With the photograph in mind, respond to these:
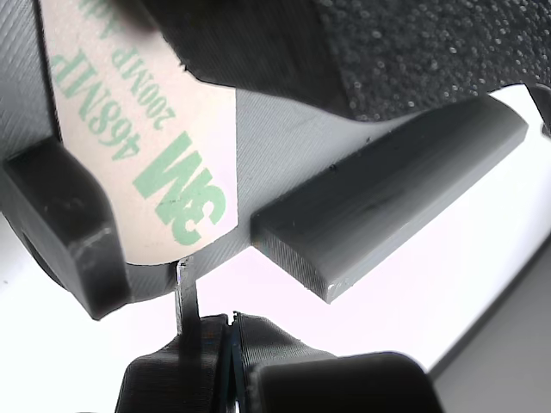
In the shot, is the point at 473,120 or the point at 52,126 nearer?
the point at 52,126

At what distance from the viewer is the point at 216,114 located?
0.095 metres

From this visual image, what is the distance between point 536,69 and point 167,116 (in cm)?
5.4

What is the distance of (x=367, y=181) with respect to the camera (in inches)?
5.07

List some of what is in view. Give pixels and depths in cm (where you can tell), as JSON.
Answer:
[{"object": "raised grey rib", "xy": [387, 197], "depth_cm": 12.6}, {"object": "protective film", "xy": [164, 164]}, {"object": "grey fixture", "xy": [285, 147], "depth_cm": 11.5}, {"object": "black post", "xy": [69, 224], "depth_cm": 6.0}]

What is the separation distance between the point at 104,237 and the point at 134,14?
3.1cm

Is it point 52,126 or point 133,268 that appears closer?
point 52,126

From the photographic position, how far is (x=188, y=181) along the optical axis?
0.321 ft

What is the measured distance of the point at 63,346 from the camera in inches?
6.99

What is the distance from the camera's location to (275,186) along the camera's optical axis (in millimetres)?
120

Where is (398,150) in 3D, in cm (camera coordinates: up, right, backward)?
(1.7, 2.7, -13.8)

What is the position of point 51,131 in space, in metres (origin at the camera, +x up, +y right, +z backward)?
(0.012, -0.031, -0.073)

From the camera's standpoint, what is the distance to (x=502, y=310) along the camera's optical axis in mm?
775

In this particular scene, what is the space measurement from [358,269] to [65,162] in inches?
2.56

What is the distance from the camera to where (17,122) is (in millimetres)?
68

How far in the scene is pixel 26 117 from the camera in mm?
69

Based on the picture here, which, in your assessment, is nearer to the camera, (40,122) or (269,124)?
(40,122)

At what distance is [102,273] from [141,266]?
0.038 metres
